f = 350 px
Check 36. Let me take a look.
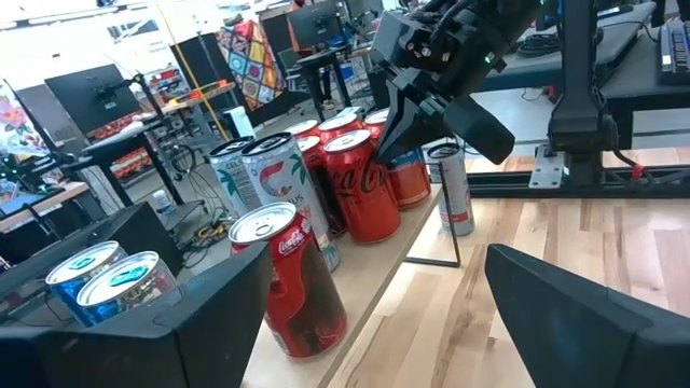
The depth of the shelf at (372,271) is 0.37 m.
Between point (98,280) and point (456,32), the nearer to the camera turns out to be point (98,280).
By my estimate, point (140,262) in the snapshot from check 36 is 0.24 m from the camera.
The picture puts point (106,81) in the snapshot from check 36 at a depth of 2.75 m.
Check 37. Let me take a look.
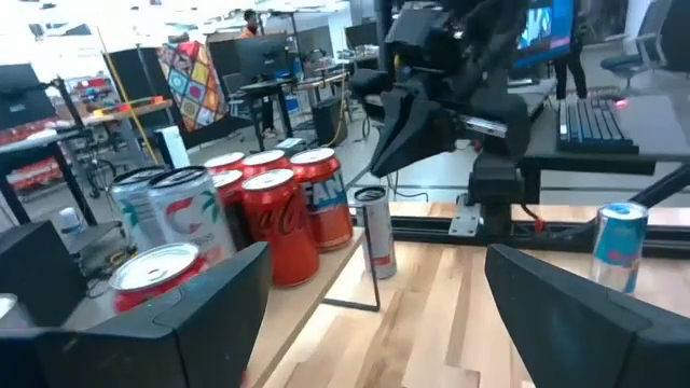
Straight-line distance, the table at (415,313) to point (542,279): 0.48 m.
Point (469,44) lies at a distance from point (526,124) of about 0.09 m.
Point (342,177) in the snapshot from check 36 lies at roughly 0.37 m from the camera.
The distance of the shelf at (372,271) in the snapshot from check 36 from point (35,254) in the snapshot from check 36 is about 2.79 m.
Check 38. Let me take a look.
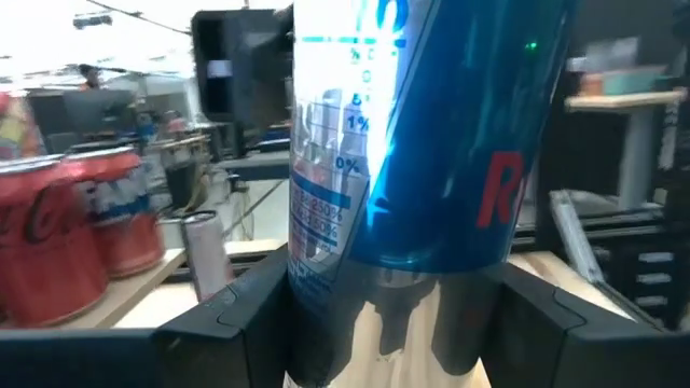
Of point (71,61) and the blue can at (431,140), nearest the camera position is the blue can at (431,140).
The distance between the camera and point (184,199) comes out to 4.15 m.
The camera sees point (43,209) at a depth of 0.25 m.
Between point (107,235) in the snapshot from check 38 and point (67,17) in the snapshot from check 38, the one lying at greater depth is point (67,17) in the snapshot from check 38.
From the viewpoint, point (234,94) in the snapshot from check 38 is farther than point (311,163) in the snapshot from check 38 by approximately 0.12 m.
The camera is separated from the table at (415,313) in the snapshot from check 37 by 0.53 m.
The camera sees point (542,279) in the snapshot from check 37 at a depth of 0.08 m.
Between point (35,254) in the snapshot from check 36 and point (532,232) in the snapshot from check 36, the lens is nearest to point (532,232) in the snapshot from check 36.
